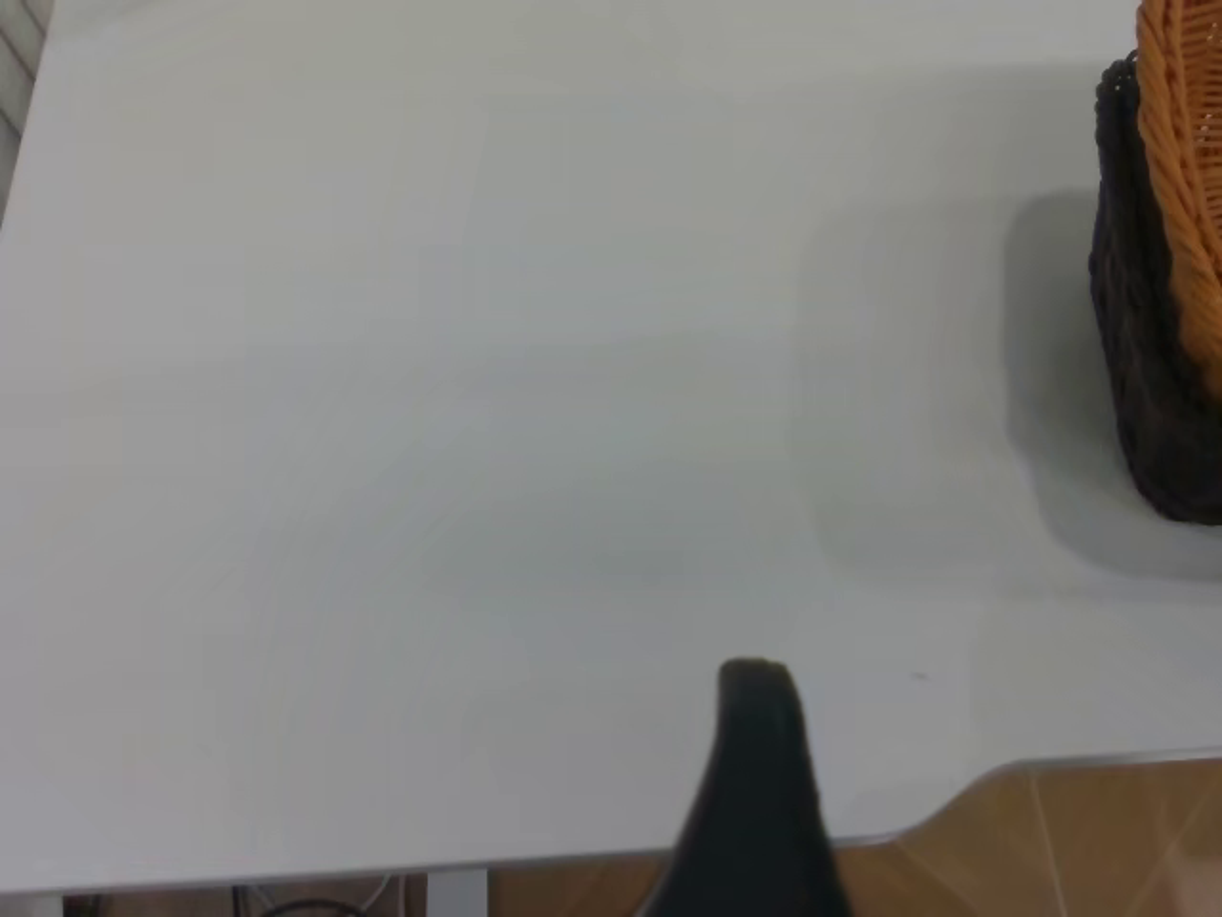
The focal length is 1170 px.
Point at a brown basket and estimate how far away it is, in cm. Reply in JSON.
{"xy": [1169, 421], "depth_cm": 42.9}
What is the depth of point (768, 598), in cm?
50.0
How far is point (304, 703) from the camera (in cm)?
48.4
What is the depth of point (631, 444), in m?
0.534
